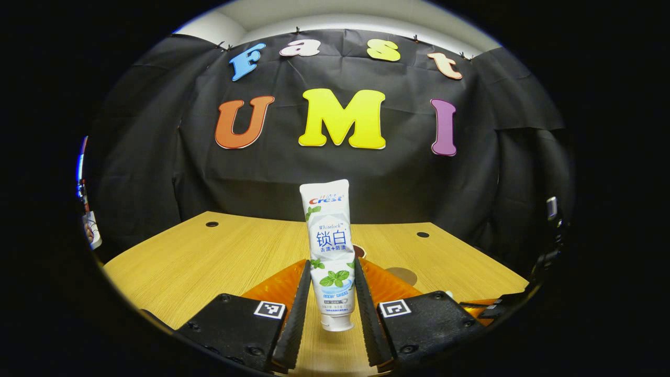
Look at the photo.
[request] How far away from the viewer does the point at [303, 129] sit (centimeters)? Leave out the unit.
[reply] 61.9
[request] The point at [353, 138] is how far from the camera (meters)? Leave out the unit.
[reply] 0.611
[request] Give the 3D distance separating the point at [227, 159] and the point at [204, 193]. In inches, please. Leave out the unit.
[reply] 8.9
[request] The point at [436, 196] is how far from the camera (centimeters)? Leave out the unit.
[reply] 65.7
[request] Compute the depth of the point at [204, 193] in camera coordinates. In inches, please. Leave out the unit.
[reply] 24.7
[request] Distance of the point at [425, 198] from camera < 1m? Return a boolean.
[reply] True
